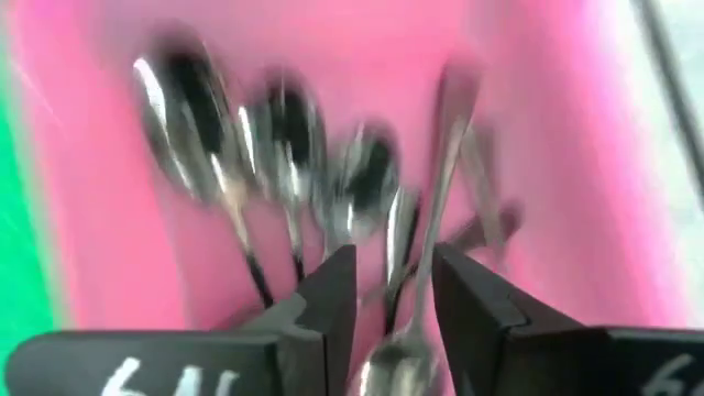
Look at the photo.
### How far does the hand need to go straight ahead to be even with the spoon at pixel x=191, y=136 in metres?
0.063

### what correction lines the end effector up with the spoon at pixel x=191, y=136? horizontal and vertical
Use metres.
left 0.085, up 0.026

